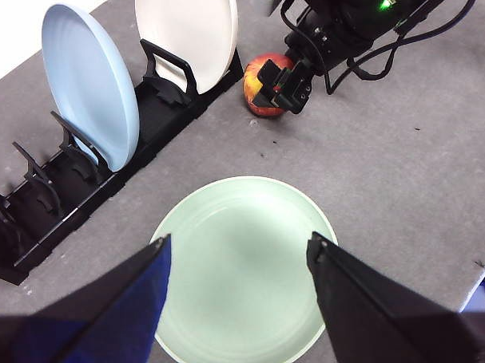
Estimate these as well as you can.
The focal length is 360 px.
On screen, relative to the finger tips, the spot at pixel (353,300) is lower.
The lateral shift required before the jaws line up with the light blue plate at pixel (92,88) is 188 millimeters left.
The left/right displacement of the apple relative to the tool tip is 11 millimeters right.
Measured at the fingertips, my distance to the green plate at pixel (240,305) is 250 millimeters.
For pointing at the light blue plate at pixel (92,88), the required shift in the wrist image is up.
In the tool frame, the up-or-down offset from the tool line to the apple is 13 millimeters up.
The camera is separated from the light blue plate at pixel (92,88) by 460 millimeters.
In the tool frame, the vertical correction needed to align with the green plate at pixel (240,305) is 178 millimeters down.
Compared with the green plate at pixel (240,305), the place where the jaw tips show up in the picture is higher.
